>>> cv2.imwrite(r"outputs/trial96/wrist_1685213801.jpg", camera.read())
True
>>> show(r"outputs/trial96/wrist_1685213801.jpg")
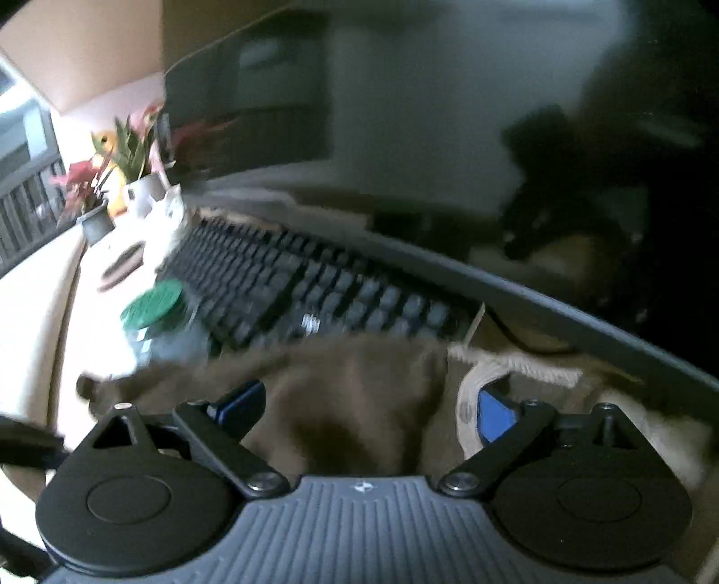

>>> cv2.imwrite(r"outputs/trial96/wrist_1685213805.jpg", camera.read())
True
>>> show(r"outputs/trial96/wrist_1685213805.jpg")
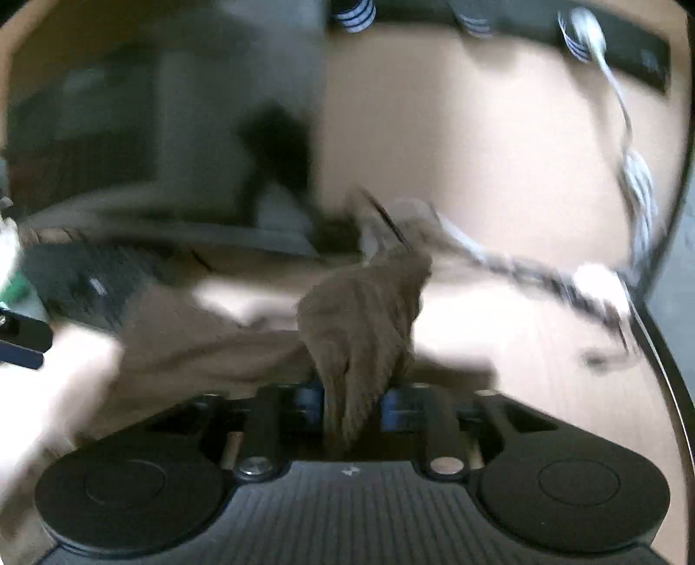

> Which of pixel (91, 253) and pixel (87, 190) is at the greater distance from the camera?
Pixel (91, 253)
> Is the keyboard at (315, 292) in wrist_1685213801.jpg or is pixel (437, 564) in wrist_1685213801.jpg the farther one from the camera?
The keyboard at (315, 292) in wrist_1685213801.jpg
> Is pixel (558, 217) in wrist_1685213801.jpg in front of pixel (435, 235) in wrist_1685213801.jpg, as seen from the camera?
Yes
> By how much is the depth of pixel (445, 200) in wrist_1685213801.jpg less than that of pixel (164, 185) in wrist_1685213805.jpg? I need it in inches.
2.4 inches
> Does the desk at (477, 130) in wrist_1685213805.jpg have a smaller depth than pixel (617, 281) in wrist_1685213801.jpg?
No
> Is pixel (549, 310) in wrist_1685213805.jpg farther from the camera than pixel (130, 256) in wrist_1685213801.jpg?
No
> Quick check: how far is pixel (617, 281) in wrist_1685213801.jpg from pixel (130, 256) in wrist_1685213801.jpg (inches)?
27.5 inches
